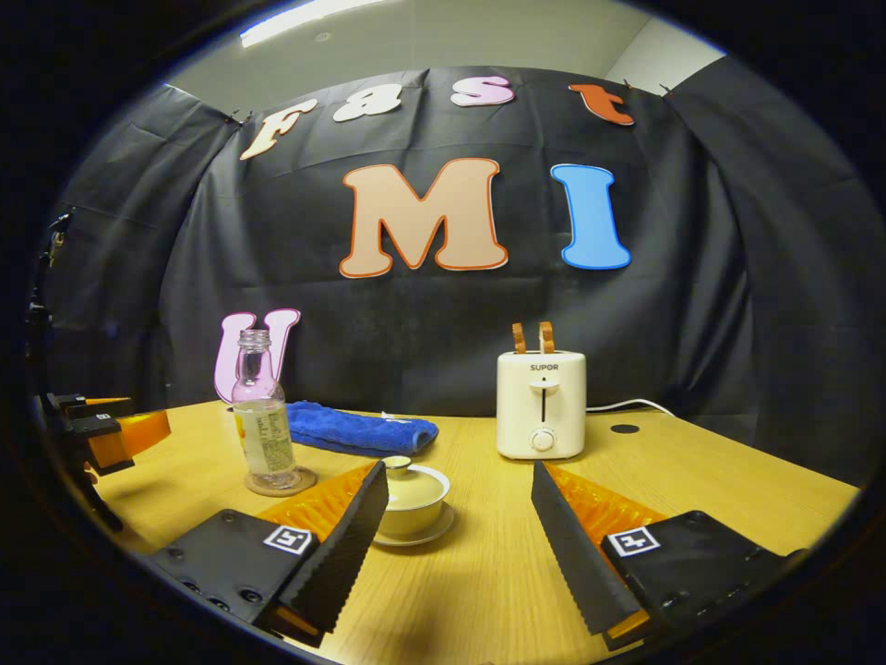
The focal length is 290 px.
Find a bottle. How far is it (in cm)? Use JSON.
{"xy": [257, 395], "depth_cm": 26.0}
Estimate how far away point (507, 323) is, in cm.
69.6
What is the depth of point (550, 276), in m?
0.67
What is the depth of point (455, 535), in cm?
21.7
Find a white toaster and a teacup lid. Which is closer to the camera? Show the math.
White toaster: pixel (539, 377), depth: about 42.0 cm
Teacup lid: pixel (416, 488), depth: about 20.7 cm
Comparison: 20.7 < 42.0
Closer to the camera: teacup lid
